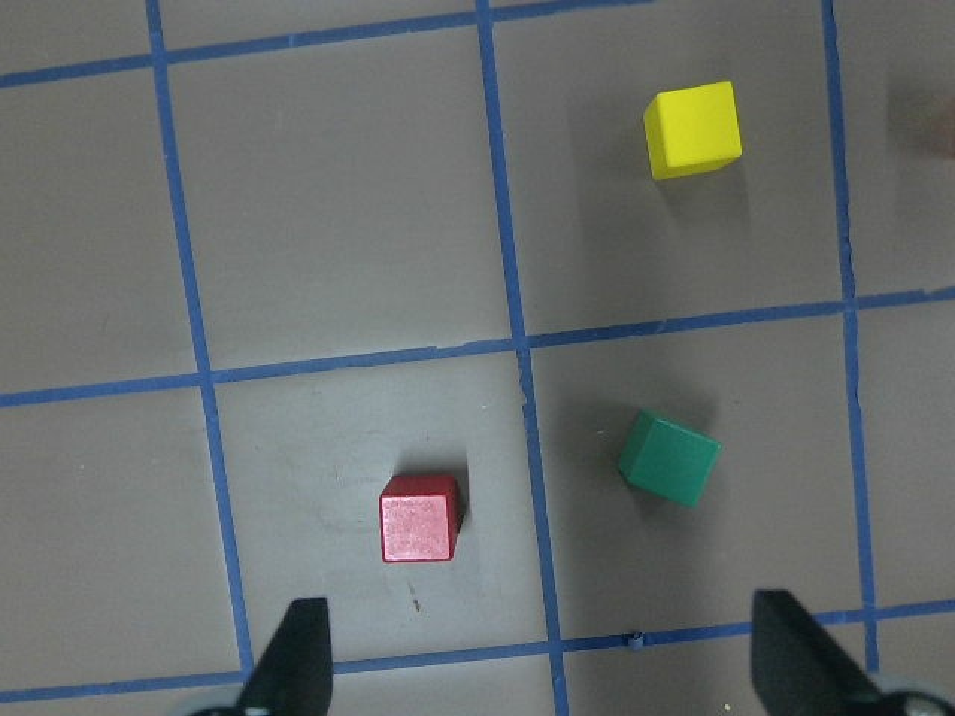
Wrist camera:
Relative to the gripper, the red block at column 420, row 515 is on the left.
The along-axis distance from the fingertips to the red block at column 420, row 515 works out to 30 centimeters.
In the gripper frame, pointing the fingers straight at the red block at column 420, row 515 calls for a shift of 6 centimeters to the left and 8 centimeters down.
